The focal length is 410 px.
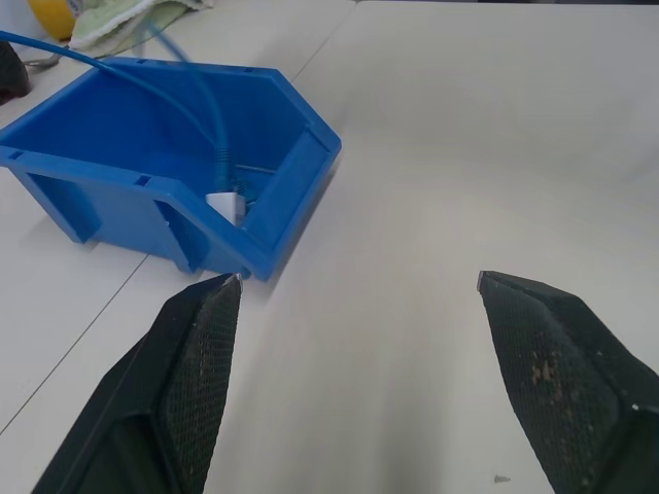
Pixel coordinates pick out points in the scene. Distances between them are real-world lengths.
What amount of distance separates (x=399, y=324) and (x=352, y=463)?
73mm

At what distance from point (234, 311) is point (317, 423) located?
0.115 meters

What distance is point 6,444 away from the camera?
19.8 cm

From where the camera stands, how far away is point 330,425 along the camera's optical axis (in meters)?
0.188

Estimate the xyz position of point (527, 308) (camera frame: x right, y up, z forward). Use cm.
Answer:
(3.9, -1.2, 8.0)

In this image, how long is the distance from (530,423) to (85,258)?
28.6cm

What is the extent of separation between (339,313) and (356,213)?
0.254 ft

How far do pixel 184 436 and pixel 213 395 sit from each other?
0.014 m

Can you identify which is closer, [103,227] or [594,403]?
[594,403]

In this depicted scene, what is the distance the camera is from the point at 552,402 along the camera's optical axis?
2.74 inches

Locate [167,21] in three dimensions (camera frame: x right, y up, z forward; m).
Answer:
(-0.215, 0.303, 0.531)

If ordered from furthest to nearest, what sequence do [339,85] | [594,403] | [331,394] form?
1. [339,85]
2. [331,394]
3. [594,403]

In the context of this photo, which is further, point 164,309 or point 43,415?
point 43,415

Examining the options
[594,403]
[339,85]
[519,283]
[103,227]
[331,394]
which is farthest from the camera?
[339,85]

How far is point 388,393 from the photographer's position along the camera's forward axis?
195 mm

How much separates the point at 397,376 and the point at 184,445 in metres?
0.151

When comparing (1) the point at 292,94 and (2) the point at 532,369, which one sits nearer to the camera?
(2) the point at 532,369

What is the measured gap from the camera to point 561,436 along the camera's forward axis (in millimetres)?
67

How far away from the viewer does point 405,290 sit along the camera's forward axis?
0.232 metres

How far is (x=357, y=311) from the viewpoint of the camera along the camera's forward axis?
0.741ft

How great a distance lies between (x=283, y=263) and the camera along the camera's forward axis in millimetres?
252

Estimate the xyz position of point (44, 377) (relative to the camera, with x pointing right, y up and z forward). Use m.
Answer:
(-0.156, -0.070, 0.219)

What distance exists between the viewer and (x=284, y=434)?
187 mm
